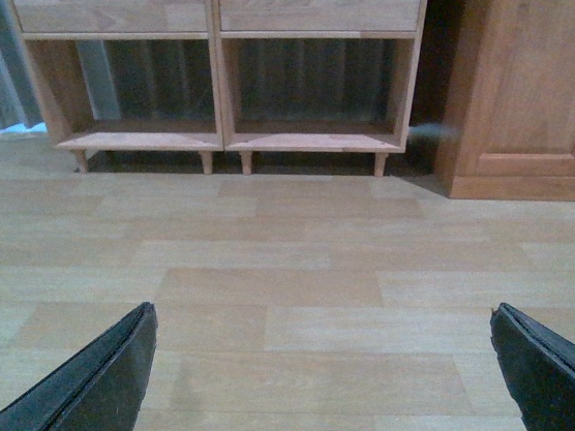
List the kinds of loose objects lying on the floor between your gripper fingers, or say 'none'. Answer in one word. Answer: None
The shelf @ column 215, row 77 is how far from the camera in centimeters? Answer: 122.7 cm.
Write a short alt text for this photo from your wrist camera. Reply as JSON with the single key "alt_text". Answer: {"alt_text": "A bare, pale wood-plank floor between two dark gripper fingers, with wooden furniture along the far side."}
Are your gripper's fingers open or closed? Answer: Wide open
